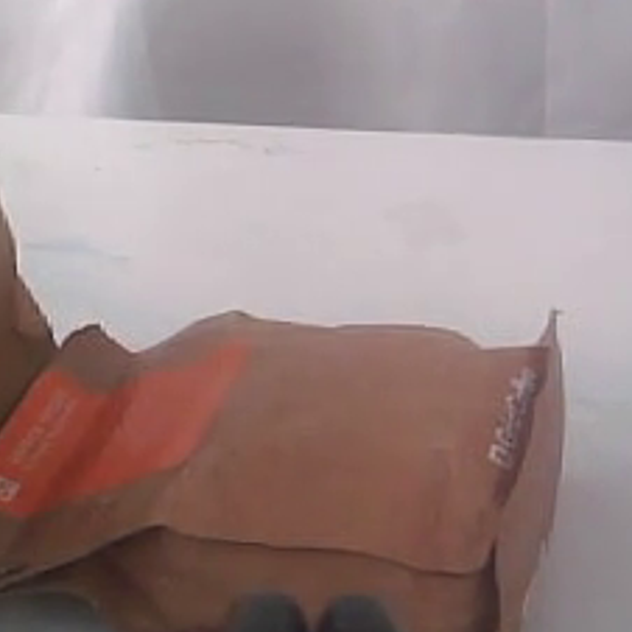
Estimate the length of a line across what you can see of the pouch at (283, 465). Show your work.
Real size ≈ 17.3 cm
Endpoints: (16, 412), (553, 519)
Size in pixels = sqrt((553 - 16)^2 + (519 - 412)^2) = 548 px
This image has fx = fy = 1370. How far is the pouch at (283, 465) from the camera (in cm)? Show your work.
Depth = focal length * real size / size in pixels = 1370 * 17.3 / 548 = 43.2 cm
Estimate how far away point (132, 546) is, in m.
0.39
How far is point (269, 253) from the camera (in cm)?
62.0
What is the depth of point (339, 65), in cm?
82.4
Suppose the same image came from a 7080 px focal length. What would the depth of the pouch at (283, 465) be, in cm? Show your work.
Depth = focal length * real size / size in pixels = 7080 * 17.3 / 548 = 223.5 cm
